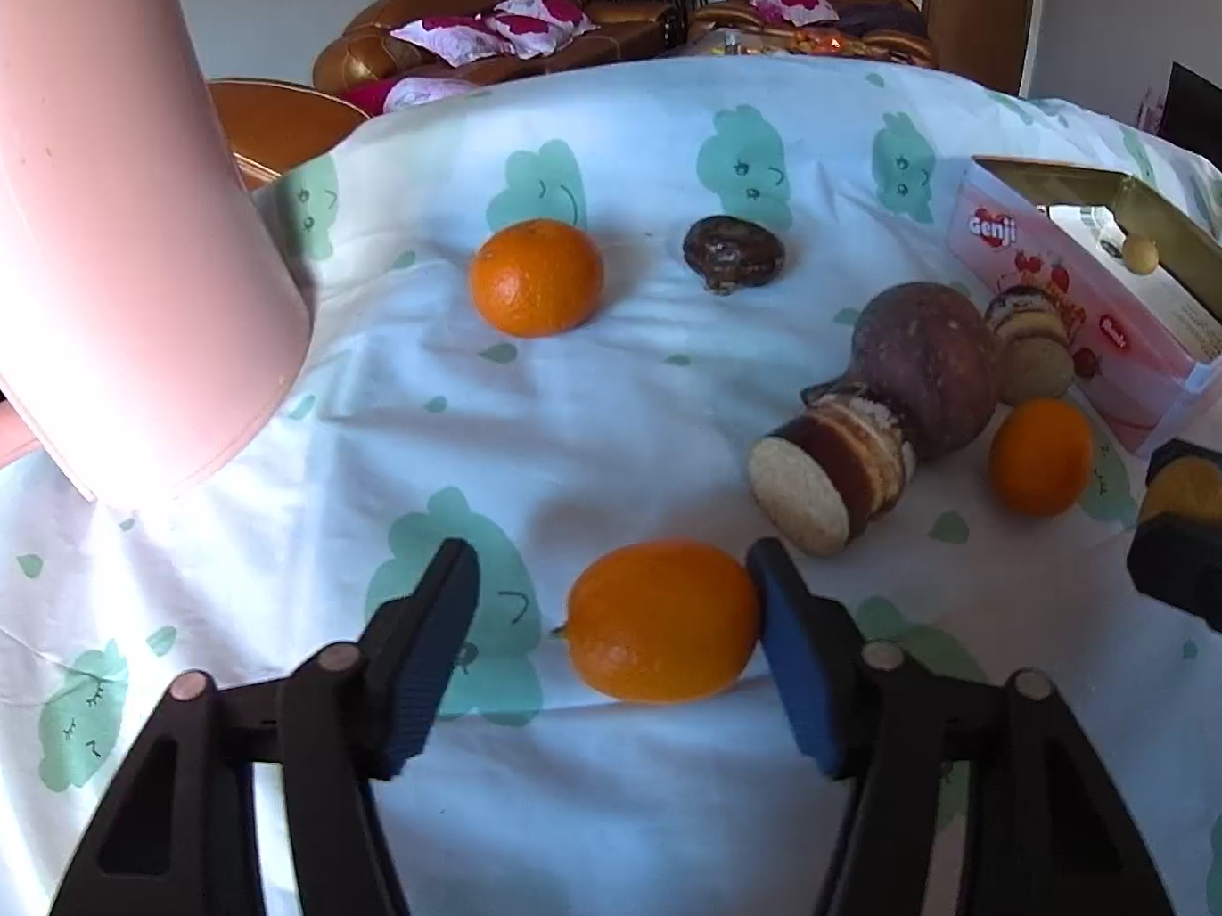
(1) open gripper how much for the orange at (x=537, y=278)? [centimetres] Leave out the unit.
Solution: 4.7
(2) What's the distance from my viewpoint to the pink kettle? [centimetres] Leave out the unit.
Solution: 13.9
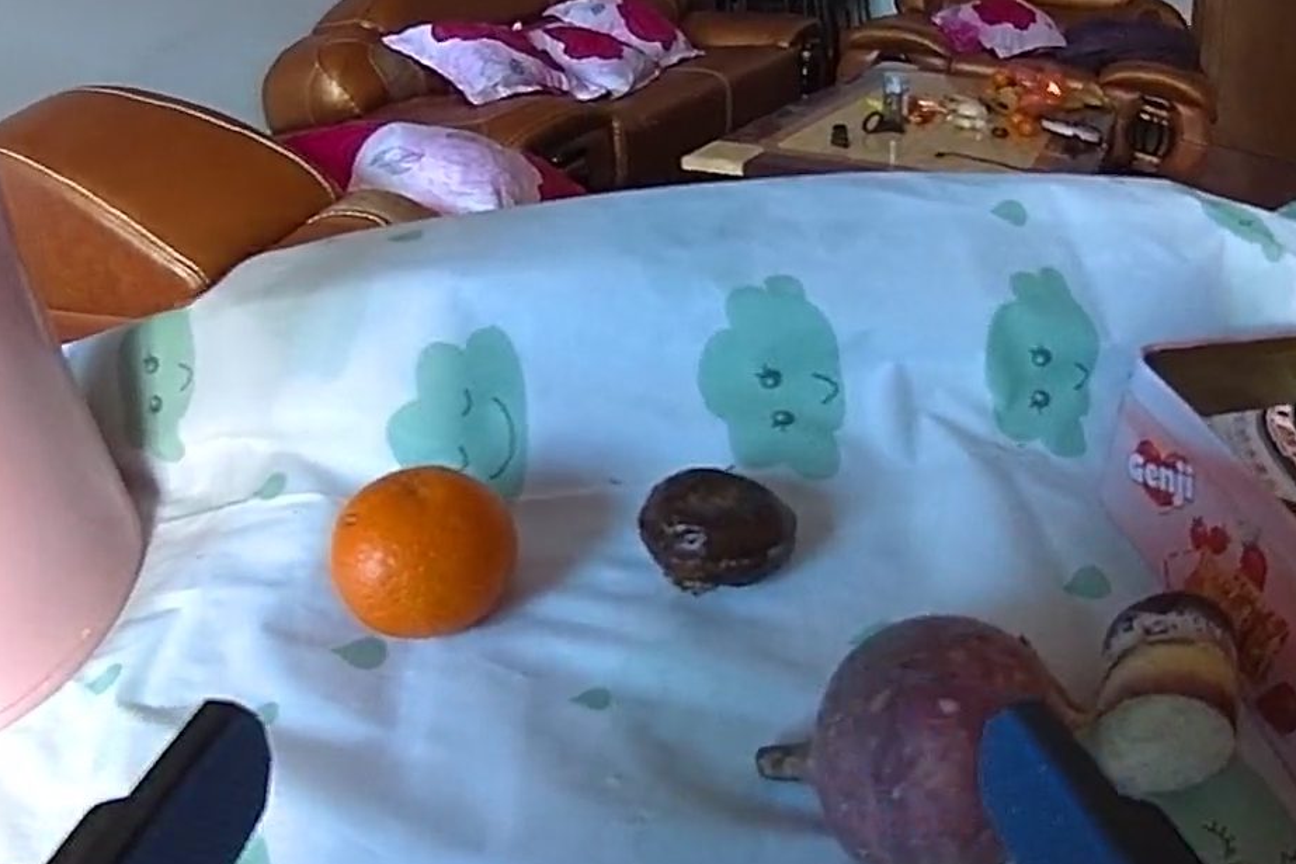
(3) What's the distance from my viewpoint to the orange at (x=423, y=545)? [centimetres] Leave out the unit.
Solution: 20.0
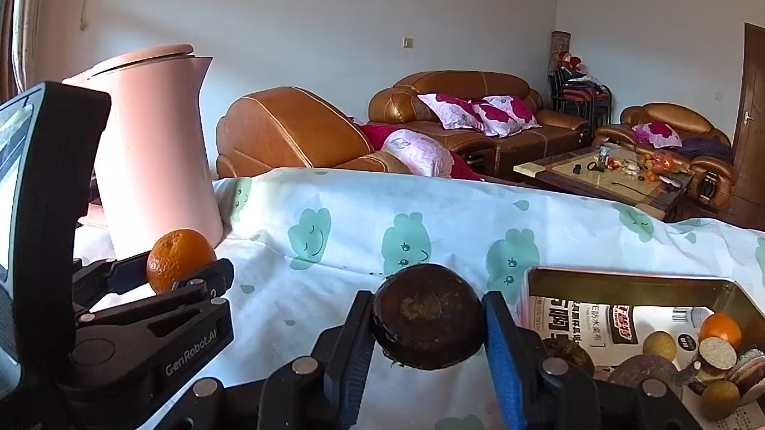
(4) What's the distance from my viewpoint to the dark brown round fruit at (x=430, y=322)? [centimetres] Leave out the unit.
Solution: 10.4
